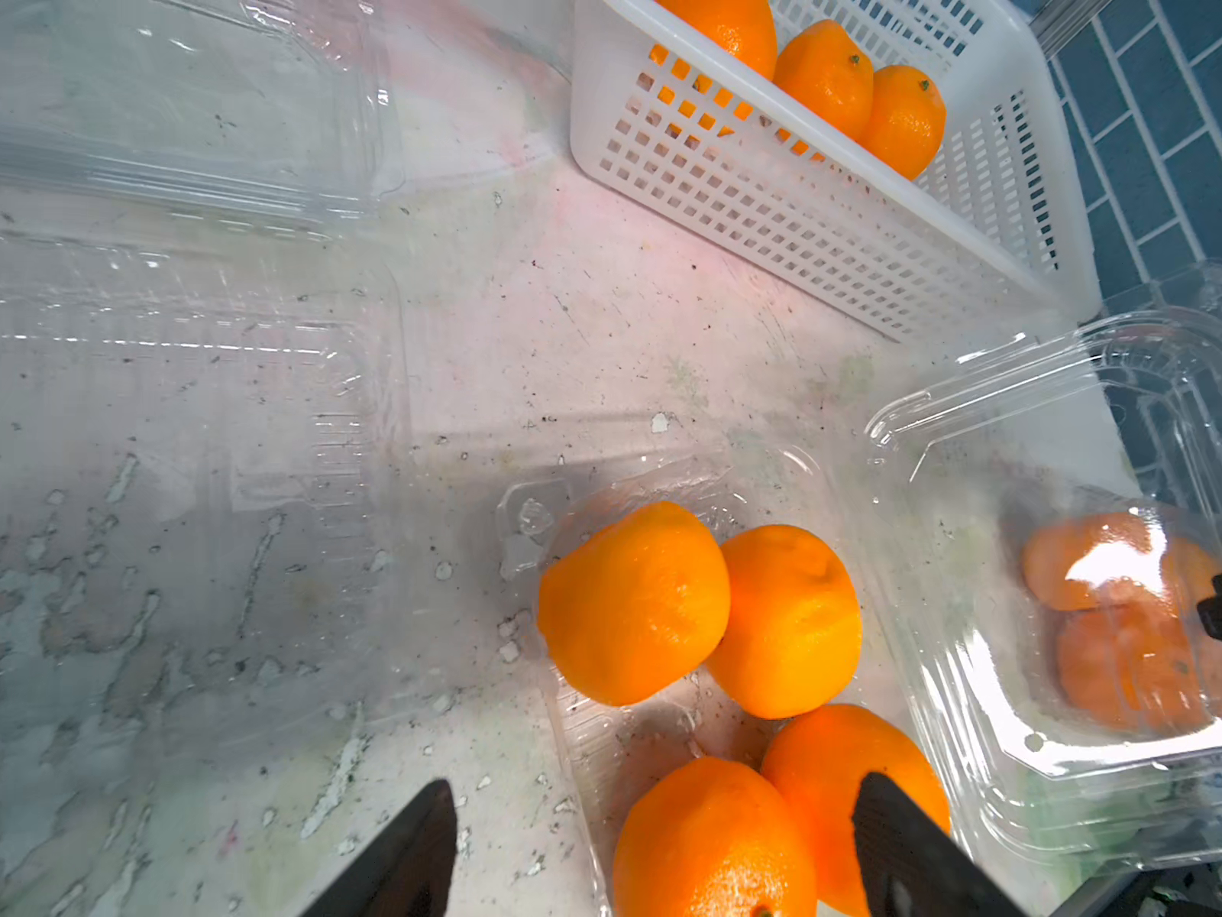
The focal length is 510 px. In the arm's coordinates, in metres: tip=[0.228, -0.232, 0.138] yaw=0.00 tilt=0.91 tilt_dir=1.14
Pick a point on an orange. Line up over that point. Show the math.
Orange: pixel (635, 597)
Going straight down, the gripper lands at: (504, 726)
Error right in the picture ≈ 0.025 m
Error up in the picture ≈ 0.041 m
Picture right, in the arm's axes = (cos(yaw), sin(yaw)) = (cos(0.00), sin(0.00)) = (1.000, 0.000)
Picture up, in the arm's axes = (-sin(yaw), cos(yaw)) = (0.000, 1.000)
Move = error right * picture right + error up * picture up = 0.025 * (1.000, 0.000) + 0.041 * (0.000, 1.000) = (0.025, 0.041) m
Target = tip + move = (0.228, -0.232) + (0.025, 0.041) = (0.253, -0.191) m
Distance to move = sqrt(0.025^2 + 0.041^2) = 0.048 m
Lined up already (within 0.02 m)? 0.048 >= 0.02, so no
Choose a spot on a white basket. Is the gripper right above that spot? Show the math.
White basket: pixel (961, 246)
Going straight down, the gripper lands at: (504, 726)
Error right in the picture ≈ 0.208 m
Error up in the picture ≈ 0.228 m
Picture right, in the arm's axes = (cos(yaw), sin(yaw)) = (cos(0.00), sin(0.00)) = (1.000, 0.000)
Picture up, in the arm's axes = (-sin(yaw), cos(yaw)) = (0.000, 1.000)
Move = error right * picture right + error up * picture up = 0.208 * (1.000, 0.000) + 0.228 * (0.000, 1.000) = (0.208, 0.228) m
Target = tip + move = (0.228, -0.232) + (0.208, 0.228) = (0.436, -0.004) m
Distance to move = sqrt(0.208^2 + 0.228^2) = 0.309 m
Lined up (within 0.02 m)? 0.309 >= 0.02, so no
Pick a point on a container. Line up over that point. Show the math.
Container: pixel (208, 106)
Going straight down, the gripper lands at: (504, 726)
Error right in the picture ≈ -0.142 m
Error up in the picture ≈ 0.229 m
Picture right, in the arm's axes = (cos(yaw), sin(yaw)) = (cos(0.00), sin(0.00)) = (1.000, 0.000)
Picture up, in the arm's axes = (-sin(yaw), cos(yaw)) = (0.000, 1.000)
Move = error right * picture right + error up * picture up = -0.142 * (1.000, 0.000) + 0.229 * (0.000, 1.000) = (-0.142, 0.229) m
Target = tip + move = (0.228, -0.232) + (-0.142, 0.229) = (0.086, -0.003) m
Distance to move = sqrt((-0.142)^2 + 0.229^2) = 0.269 m
Lined up already (within 0.02 m)? 0.269 >= 0.02, so no
